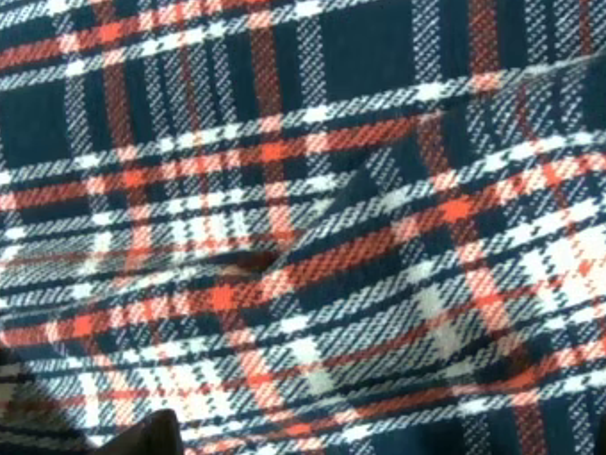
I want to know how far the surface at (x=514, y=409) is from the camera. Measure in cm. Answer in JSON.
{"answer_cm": 11.2}
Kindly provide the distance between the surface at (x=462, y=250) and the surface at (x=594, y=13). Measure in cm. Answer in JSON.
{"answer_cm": 5.3}
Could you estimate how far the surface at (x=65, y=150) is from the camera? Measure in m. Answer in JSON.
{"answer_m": 0.158}
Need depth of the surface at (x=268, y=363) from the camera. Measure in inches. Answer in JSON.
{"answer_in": 4.7}
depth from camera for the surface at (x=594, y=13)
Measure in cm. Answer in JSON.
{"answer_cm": 10.3}
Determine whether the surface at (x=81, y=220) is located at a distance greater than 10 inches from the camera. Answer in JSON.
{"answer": false}
